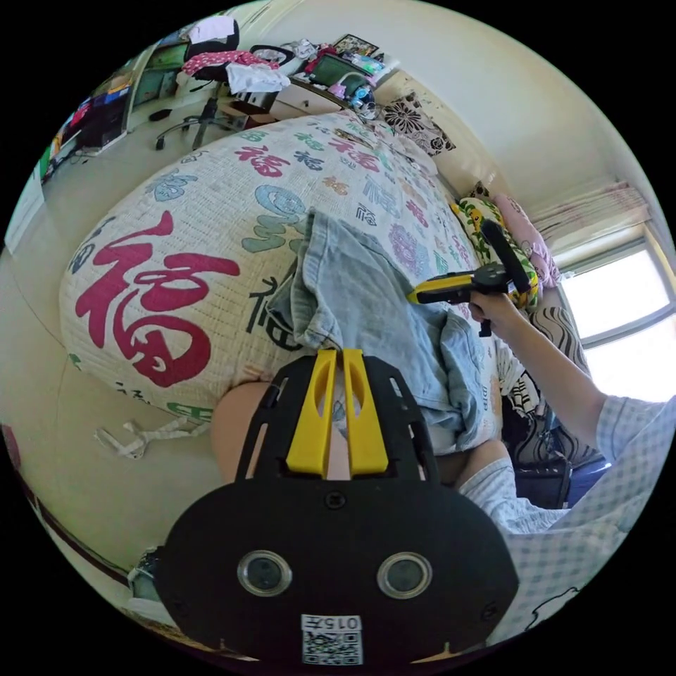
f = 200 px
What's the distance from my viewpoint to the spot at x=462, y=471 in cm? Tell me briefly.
Roughly 56.4 cm.
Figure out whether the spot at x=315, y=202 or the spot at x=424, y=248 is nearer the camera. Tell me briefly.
The spot at x=315, y=202 is nearer.
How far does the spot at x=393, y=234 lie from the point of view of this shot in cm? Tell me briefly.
Maybe 50.4 cm.
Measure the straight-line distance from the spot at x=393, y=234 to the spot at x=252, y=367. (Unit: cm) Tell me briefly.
About 51.3 cm apart.
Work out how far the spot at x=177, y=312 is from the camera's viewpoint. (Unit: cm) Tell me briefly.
It's about 17.7 cm away.
